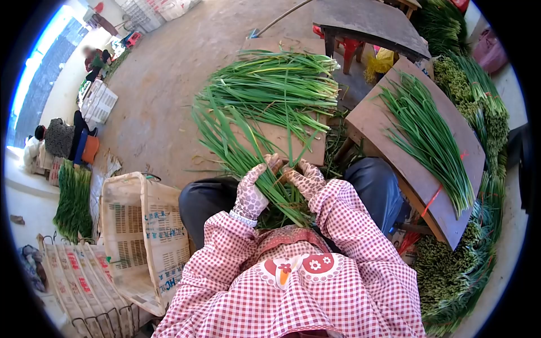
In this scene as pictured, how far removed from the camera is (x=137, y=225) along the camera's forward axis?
2.812 ft

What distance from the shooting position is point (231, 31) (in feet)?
3.752

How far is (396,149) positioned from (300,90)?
0.321m

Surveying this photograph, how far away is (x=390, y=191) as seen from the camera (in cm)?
32.9

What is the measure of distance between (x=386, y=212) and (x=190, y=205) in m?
0.472

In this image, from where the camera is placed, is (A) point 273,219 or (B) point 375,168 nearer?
(B) point 375,168

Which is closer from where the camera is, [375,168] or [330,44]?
[375,168]

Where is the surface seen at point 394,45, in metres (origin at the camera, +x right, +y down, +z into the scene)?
(0.546, -0.541, 0.443)

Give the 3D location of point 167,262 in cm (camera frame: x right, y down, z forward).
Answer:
(-47.8, 43.6, 62.6)

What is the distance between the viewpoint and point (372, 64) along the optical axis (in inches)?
30.48

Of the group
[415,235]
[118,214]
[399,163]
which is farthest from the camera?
[118,214]

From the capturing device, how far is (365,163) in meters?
0.375

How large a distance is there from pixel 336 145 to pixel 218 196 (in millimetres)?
620

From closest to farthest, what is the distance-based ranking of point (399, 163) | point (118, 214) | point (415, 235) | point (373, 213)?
point (373, 213)
point (399, 163)
point (415, 235)
point (118, 214)

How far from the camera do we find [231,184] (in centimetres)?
48.5

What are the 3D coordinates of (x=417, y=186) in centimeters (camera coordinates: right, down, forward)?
(41.3, 4.5, 34.5)

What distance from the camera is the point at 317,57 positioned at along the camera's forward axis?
0.460 m

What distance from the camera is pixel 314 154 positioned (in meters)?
0.466

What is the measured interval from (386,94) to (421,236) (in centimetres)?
75.0

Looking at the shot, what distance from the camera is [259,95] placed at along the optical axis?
49.5 centimetres

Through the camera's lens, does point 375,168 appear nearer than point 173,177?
Yes

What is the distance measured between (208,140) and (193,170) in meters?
0.593

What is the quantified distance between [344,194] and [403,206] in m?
0.632
